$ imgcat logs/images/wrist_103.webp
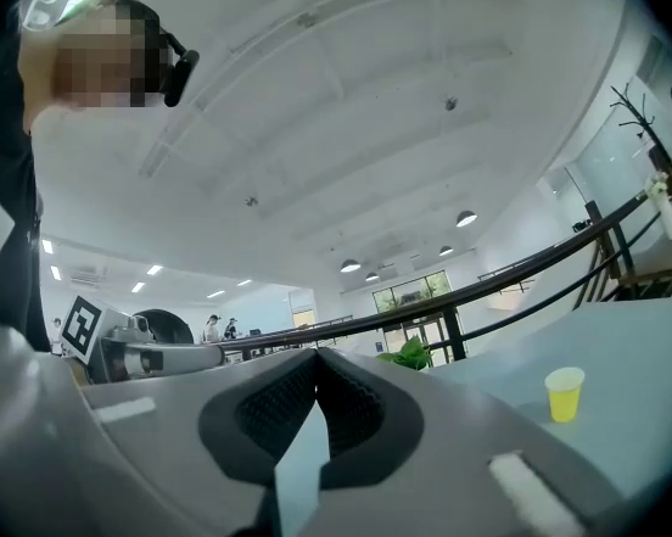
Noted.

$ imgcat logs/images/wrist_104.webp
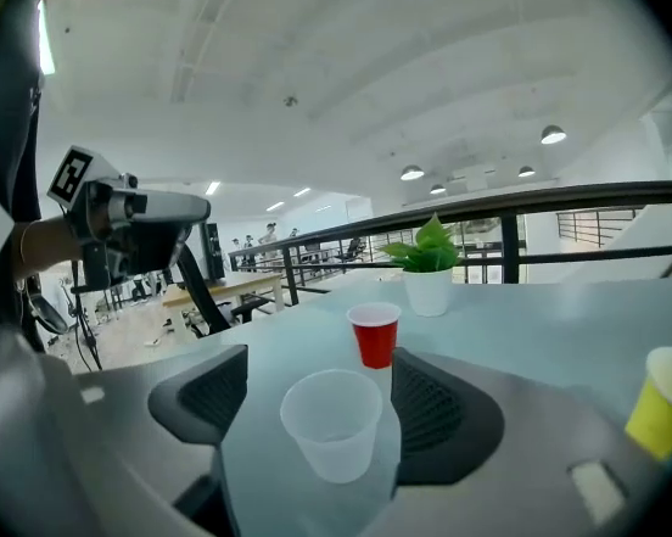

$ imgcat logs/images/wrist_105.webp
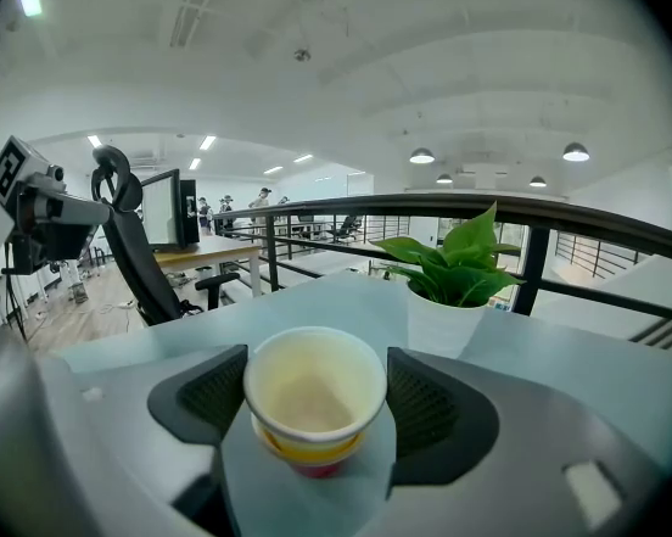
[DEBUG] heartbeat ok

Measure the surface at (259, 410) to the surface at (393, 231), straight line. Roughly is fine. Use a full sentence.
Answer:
From the surface at (259, 410) to the surface at (393, 231) it is 24ft.
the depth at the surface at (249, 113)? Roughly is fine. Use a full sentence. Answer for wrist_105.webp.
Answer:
The surface at (249, 113) sits 7ft from the camera.
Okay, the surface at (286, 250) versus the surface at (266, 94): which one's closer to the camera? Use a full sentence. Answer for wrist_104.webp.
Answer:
Of the surface at (286, 250) and the surface at (266, 94), the camera is closer to the surface at (286, 250).
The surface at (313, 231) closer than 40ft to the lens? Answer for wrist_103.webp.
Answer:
Yep.
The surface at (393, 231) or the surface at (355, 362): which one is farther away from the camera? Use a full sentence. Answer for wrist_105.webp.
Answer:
Between the surface at (393, 231) and the surface at (355, 362), the more distant from the lens is the surface at (393, 231).
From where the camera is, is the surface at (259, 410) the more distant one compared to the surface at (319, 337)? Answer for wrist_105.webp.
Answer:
Nope.
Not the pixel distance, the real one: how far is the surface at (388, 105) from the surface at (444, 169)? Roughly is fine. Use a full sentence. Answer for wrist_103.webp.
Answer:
The distance from the surface at (388, 105) to the surface at (444, 169) is 8ft.
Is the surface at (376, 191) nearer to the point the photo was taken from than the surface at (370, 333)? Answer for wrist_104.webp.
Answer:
Nope.
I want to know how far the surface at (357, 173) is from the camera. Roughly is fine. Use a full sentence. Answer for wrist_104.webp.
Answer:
The distance between the lens and the surface at (357, 173) is 16ft.
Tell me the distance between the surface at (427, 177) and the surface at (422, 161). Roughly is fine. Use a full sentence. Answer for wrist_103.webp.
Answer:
The surface at (427, 177) and the surface at (422, 161) sit about 2ft from each other.
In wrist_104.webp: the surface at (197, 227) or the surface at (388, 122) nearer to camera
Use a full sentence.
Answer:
Between the surface at (197, 227) and the surface at (388, 122), the one that comes first in depth is the surface at (197, 227).
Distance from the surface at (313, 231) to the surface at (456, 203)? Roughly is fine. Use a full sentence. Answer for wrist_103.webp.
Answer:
The Euclidean distance from the surface at (456, 203) to the surface at (313, 231) measures 15ft.
